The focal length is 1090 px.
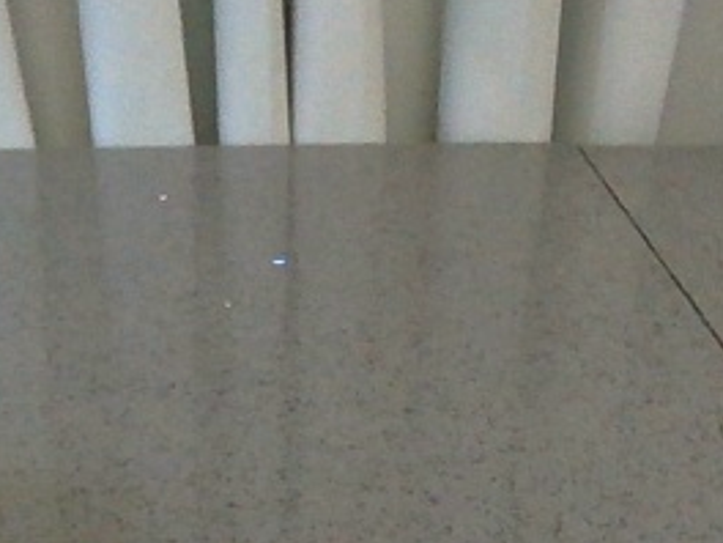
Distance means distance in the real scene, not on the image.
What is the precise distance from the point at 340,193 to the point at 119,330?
0.667 feet

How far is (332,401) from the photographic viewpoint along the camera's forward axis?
44.5cm

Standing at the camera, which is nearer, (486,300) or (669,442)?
(669,442)

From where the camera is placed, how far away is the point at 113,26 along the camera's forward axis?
68.4cm

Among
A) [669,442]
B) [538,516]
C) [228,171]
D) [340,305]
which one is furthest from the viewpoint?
[228,171]

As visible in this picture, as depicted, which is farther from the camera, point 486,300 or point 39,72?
point 39,72

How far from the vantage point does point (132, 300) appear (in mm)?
526

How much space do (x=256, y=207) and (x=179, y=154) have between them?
0.106 metres

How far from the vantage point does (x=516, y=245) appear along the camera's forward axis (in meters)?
0.597

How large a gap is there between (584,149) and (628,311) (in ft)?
0.779

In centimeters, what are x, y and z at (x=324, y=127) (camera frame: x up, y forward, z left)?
(9.3, 73.1, 2.6)

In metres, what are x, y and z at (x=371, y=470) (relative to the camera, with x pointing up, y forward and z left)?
(-0.074, 0.401, -0.003)

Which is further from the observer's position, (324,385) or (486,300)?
(486,300)

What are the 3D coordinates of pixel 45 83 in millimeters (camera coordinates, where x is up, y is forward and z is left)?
(124, 723, 211)

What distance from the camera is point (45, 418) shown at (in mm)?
427

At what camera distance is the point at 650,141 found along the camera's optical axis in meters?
0.773

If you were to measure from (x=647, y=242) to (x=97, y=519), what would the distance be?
0.355 meters

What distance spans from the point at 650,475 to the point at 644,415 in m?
0.043

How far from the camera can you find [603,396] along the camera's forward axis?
0.455 metres

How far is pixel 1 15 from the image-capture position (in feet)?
2.250

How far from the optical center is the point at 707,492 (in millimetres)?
397

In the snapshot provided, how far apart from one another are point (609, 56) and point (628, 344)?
0.302 m

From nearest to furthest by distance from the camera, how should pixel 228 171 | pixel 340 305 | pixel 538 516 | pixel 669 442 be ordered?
pixel 538 516 → pixel 669 442 → pixel 340 305 → pixel 228 171
